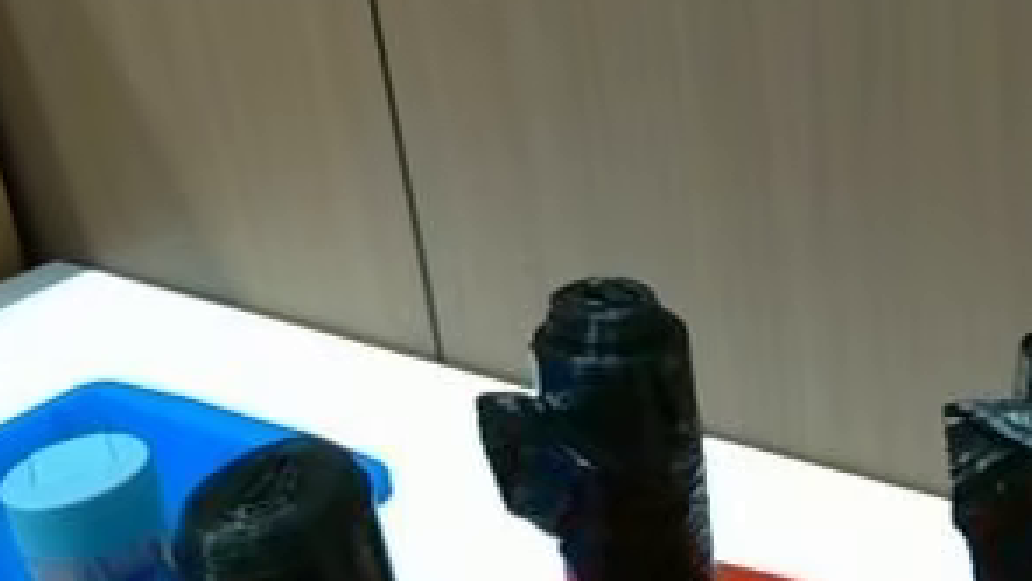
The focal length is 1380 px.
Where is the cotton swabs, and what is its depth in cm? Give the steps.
Location: (92, 523)
Endpoints: (29, 562), (161, 507)
Size in the image = √((161 − 29)² + (562 − 507)²) = 143 px
Actual size ≈ 4.5 cm
Depth = focal length × actual size ÷ size in the image = 1380 × 4.5 ÷ 143 = 43.4 cm
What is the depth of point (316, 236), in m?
0.746
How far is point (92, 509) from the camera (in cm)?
44.3
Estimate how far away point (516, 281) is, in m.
0.653
